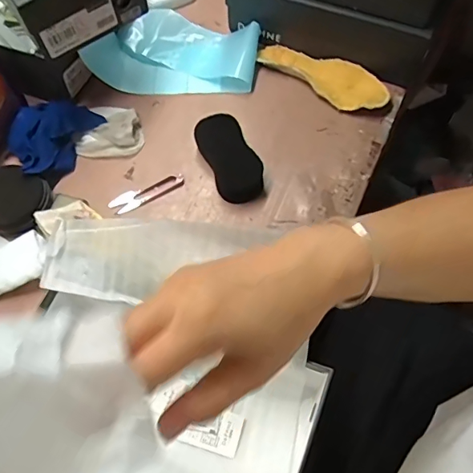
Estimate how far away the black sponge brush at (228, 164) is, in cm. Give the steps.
Edges: (210, 115), (251, 201)
Physical size across the line of sight ≈ 12.7 cm
Size in the image = √((251 - 210)² + (201 - 115)²) = 95 px
Focal length ≈ 460 px
Depth = focal length × physical size / size in the image = 460 × 12.7 / 95 = 61.5 cm
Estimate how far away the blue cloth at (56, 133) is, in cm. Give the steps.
Edges: (12, 122), (106, 122)
Physical size across the line of sight ≈ 13.3 cm
Size in the image = 106 - 12 = 94 px
Depth = focal length × physical size / size in the image = 460 × 13.3 / 94 = 65.1 cm
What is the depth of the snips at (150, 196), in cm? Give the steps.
Edges: (109, 208), (183, 176)
Physical size across the line of sight ≈ 10.9 cm
Size in the image = √((183 - 109)² + (208 - 176)²) = 81 px
Depth = focal length × physical size / size in the image = 460 × 10.9 / 81 = 61.9 cm
